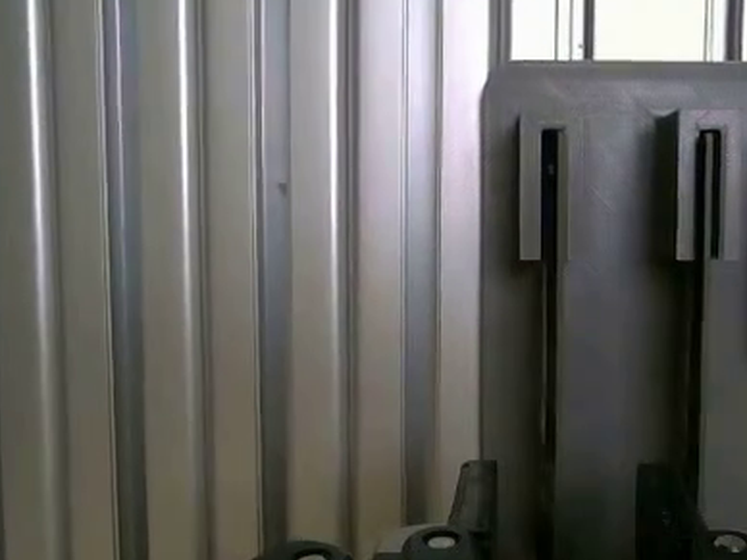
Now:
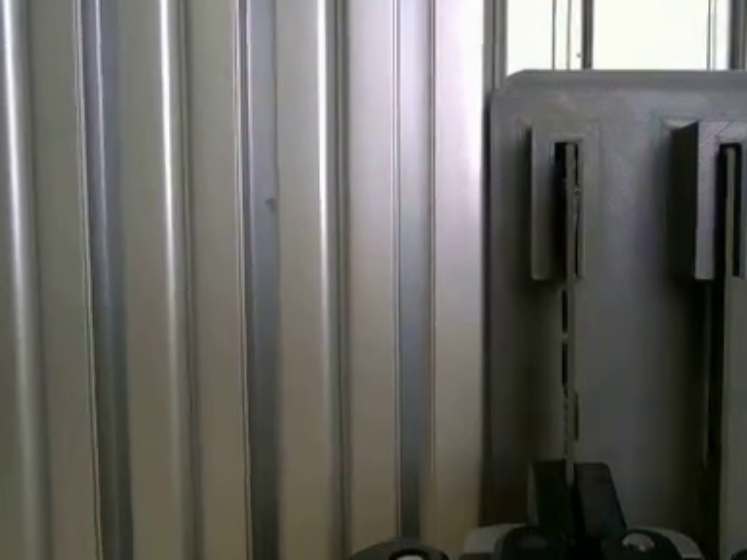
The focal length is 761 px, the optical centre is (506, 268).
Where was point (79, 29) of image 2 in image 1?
[101, 19]
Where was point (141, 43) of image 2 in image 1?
[160, 32]
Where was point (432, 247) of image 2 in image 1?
[436, 229]
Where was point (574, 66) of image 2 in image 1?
[574, 57]
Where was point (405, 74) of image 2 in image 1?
[411, 64]
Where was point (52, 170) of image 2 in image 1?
[77, 153]
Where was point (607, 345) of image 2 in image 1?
[601, 324]
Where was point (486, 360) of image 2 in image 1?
[486, 337]
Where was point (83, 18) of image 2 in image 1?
[105, 8]
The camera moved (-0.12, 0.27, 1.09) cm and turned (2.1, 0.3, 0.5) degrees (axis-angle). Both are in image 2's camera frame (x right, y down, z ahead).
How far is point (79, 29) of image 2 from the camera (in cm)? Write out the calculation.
In image 1: (101, 19)
Lens distortion: small
Without the rotation = (101, 19) rotated by (-2.1, -0.3, -0.5) degrees = (98, 52)
Disparity in y = 52 − 29 = 23 px
Pixels from centre = 52 − 268 = -216 px
Depth = (focal length × move down − pixels from centre × move ahead) ÷ disparity = (761 × 0.27 − (-216) × 1.09) ÷ 23 = (205.47 − (-235.44)) ÷ 23 = 440.91 ÷ 23 = 19.2 cm
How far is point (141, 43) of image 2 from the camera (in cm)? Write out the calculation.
In image 1: (160, 32)
Lens distortion: small
Without the rotation = (160, 32) rotated by (-2.1, -0.3, -0.5) degrees = (157, 65)
Disparity in y = 65 − 43 = 22 px
Pixels from centre = 65 − 268 = -203 px
Depth = (focal length × move down − pixels from centre × move ahead) ÷ disparity = (761 × 0.27 − (-203) × 1.09) ÷ 22 = (205.47 − (-221.27)) ÷ 22 = 426.74 ÷ 22 = 19.4 cm
